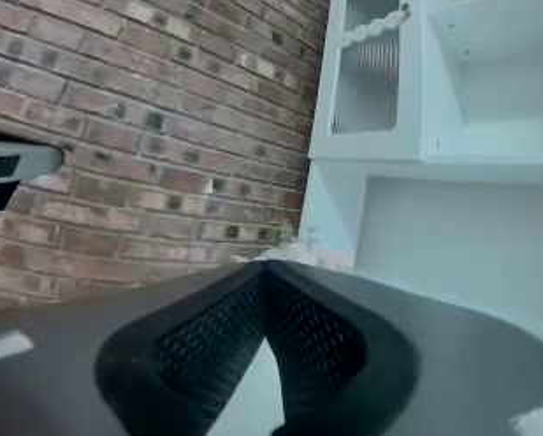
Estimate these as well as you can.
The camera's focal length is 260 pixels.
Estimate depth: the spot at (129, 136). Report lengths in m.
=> About 0.514 m
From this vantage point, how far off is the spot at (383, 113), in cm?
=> About 48.3 cm
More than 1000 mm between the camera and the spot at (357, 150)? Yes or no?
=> No
